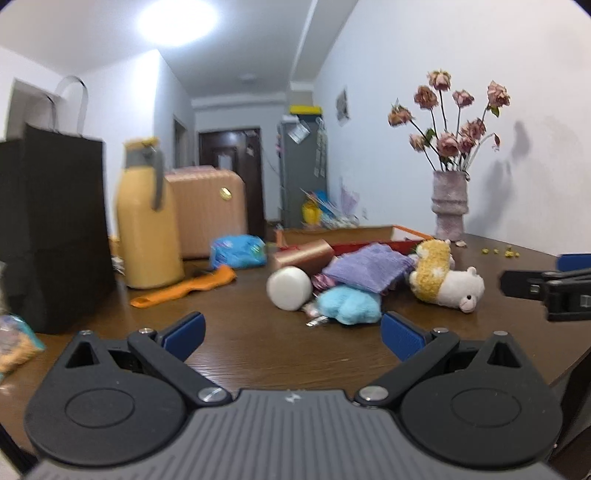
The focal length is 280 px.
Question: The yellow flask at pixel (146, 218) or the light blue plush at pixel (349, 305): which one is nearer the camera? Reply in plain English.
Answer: Of the yellow flask at pixel (146, 218) and the light blue plush at pixel (349, 305), nearest the camera position is the light blue plush.

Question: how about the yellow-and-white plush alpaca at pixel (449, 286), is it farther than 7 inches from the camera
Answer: yes

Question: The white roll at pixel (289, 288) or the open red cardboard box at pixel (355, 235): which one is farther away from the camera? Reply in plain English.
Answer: As for the white roll at pixel (289, 288) and the open red cardboard box at pixel (355, 235), the farther away is the open red cardboard box.

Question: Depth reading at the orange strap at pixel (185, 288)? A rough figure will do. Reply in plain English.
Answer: The z-distance from the camera to the orange strap at pixel (185, 288) is 19 inches.

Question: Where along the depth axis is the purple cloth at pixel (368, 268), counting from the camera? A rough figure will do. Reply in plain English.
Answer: Looking through the camera, the purple cloth at pixel (368, 268) is about 15 inches away.

